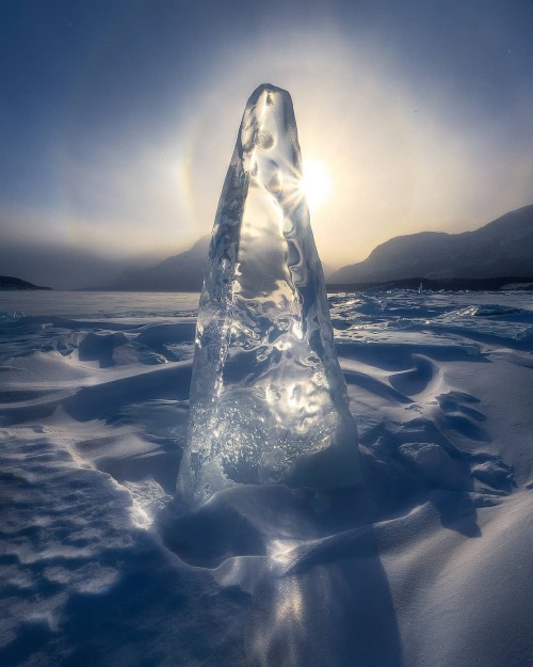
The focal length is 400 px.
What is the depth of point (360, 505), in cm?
65.4
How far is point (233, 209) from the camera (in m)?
0.76
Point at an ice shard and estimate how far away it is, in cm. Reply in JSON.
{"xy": [267, 331], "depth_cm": 77.1}
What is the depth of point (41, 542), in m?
0.55
